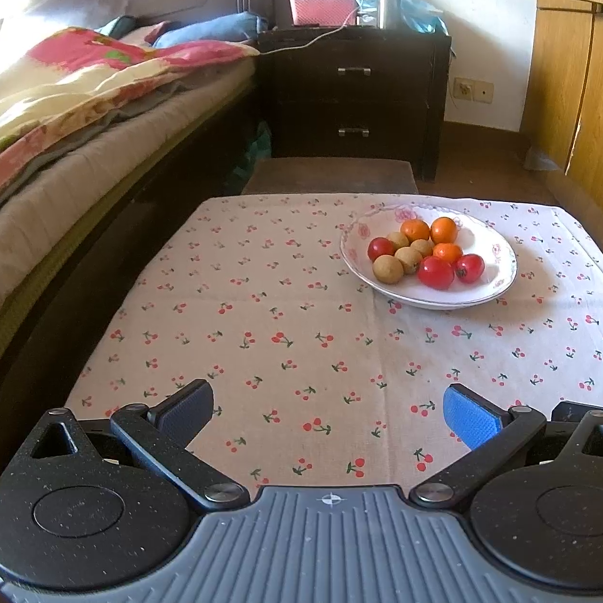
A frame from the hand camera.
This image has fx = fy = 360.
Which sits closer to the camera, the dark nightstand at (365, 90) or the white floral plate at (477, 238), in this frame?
white floral plate
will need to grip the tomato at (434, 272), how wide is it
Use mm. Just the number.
35
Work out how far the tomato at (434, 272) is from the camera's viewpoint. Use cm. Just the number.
32.7
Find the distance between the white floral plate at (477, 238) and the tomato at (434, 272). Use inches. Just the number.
4.1
